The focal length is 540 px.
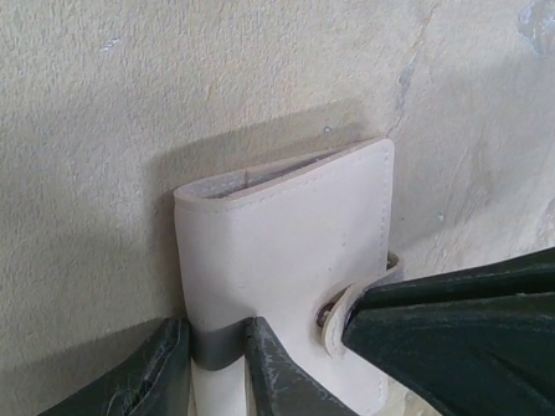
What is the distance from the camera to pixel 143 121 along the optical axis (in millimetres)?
126

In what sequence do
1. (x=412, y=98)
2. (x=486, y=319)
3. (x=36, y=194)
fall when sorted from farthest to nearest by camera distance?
1. (x=412, y=98)
2. (x=486, y=319)
3. (x=36, y=194)

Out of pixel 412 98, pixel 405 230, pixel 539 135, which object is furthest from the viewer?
pixel 539 135

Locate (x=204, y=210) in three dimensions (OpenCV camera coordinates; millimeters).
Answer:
(-18, 1, 128)

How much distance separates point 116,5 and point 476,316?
11.3 cm

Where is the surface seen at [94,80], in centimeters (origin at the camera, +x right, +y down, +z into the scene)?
(-4.0, -2.8, 11.6)

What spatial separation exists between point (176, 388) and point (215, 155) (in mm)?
61

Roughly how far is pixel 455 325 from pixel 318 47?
0.277ft

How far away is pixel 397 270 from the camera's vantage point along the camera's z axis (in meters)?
0.18

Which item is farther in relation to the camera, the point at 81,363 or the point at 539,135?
the point at 539,135

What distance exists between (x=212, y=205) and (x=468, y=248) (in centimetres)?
15.4

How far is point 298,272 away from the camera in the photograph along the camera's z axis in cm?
15.0

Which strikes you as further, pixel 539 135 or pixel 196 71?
pixel 539 135

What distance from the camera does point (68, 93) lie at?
0.370ft

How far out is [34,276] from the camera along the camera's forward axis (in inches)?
4.68

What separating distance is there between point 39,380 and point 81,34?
3.25 inches

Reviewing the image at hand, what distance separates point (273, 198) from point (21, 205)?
5.9cm

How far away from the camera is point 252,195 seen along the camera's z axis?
0.436 ft

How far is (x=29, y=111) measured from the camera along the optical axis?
0.11m

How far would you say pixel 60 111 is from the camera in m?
0.11

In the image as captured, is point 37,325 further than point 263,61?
No

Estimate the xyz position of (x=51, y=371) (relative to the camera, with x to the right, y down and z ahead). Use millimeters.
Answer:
(-57, 41, 128)

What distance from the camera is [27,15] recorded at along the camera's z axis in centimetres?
10.4
